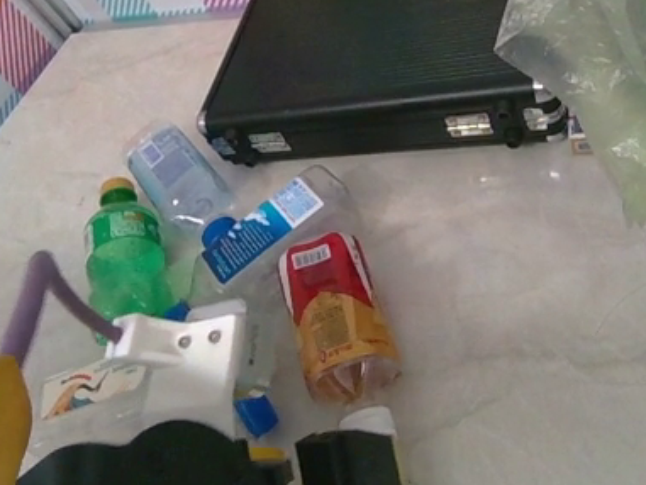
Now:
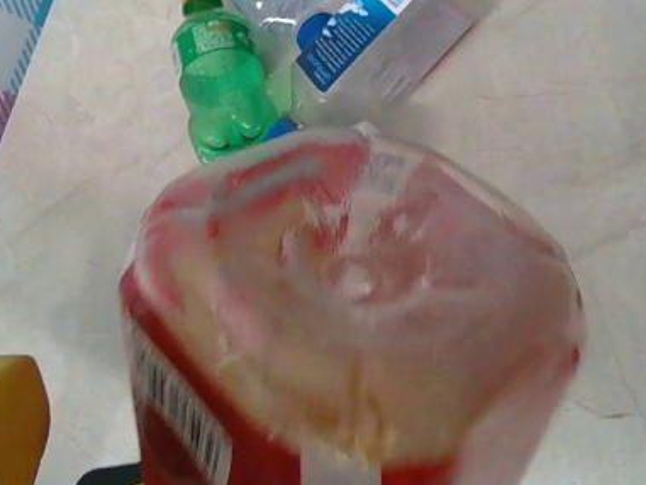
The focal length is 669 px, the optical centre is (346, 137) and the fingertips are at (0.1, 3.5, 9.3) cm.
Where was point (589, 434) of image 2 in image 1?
out of view
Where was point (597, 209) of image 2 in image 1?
[438, 400]
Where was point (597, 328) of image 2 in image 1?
out of view
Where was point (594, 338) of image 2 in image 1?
out of view
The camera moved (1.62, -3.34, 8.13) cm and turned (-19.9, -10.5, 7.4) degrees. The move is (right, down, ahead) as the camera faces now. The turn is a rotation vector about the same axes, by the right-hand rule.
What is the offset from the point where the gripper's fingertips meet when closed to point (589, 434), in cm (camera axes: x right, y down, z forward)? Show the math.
Match in image 1: out of view, so can't triangulate
Depth ≈ 30.1 cm
Right of the camera ≈ 11.0 cm
Down from the camera ≈ 13.5 cm
Offset = (right, down, depth) - fingertips = (11.0, 13.5, 30.1) - (0.1, 3.5, 9.3) = (10.9, 10.0, 20.8) cm
Would closing now pinch that exact spot? no
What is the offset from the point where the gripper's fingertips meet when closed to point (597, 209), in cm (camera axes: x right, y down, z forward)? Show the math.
Match in image 1: (438, 400)
Lens distortion: small
With the camera's turn undone = (438, 400) rotated by (19.9, 10.5, -7.4) degrees = (576, 140)
Shift in y = 140 - 209 = -69 px
Pixels from centre = 140 - 137 = 3 px
Depth = (focal length × move down - pixels from centre × move ahead) / shift = (669 × (-3.34) - 3 × 8.13) / (-69) = (-2234.46 - 24.39) / (-69) = -2258.85 / (-69) = 32.7 cm
Right of the camera = (x - centre x) × depth / focal length = (597 - 346) × 32.7 / 669 = 12.3 cm
Down from the camera = (y - centre y) × depth / focal length = (209 - 137) × 32.7 / 669 = 3.5 cm
Offset = (right, down, depth) - fingertips = (12.3, 3.5, 32.7) - (0.1, 3.5, 9.3) = (12.2, 0.0, 23.4) cm
Would closing now pinch that exact spot? no
